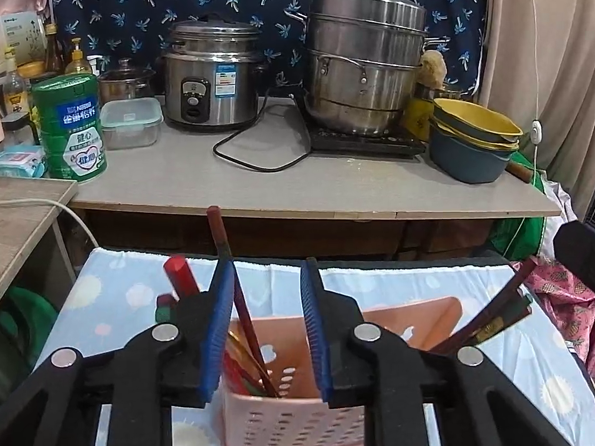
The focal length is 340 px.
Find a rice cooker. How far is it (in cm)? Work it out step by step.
Location: (209, 78)
Opposite edges: (164, 74), (255, 75)
Size in pixels = √((255 − 164)² + (75 − 74)²) = 91 px
Real size ≈ 21.8 cm
Distance = focal length × real size ÷ size in pixels = 340 × 21.8 ÷ 91 = 81.5 cm
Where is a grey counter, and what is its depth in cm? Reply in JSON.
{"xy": [320, 184], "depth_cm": 63.4}
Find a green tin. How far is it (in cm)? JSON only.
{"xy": [70, 128], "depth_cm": 52.5}
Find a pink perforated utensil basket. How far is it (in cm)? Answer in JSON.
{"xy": [293, 423], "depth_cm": 18.0}
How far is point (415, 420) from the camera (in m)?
0.049
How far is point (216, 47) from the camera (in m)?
0.729
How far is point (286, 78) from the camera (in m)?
1.064
